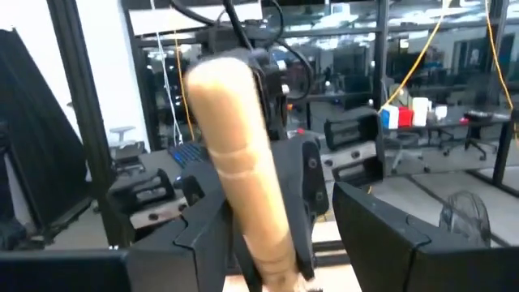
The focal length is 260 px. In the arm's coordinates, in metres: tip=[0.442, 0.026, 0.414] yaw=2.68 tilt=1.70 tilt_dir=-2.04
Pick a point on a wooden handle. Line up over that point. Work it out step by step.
Wooden handle: pixel (224, 101)
Going straight down, the gripper lands at: (292, 229)
Offset right in the picture ≈ -0.018 m
Offset up in the picture ≈ -0.037 m, after correcting for the viewing angle (in raw pixels, the point is above the landing spot)
Picture right, in the arm's axes = (cos(yaw), sin(yaw)) = (cos(2.68), sin(2.68)) = (-0.895, 0.445)
Picture up, in the arm's axes = (-sin(yaw), cos(yaw)) = (-0.445, -0.895)
Move = offset right × picture right + offset up × picture up = -0.018 × (-0.895, 0.445) + (-0.037) × (-0.445, -0.895) = (0.033, 0.025) m
New position = tip + move = (0.442, 0.026) + (0.033, 0.025) = (0.475, 0.051) m
Distance to move = √(0.033² + 0.025²) = 0.041 m
Lined up before the move (within 0.02 m)? 0.041 ≥ 0.02, so no
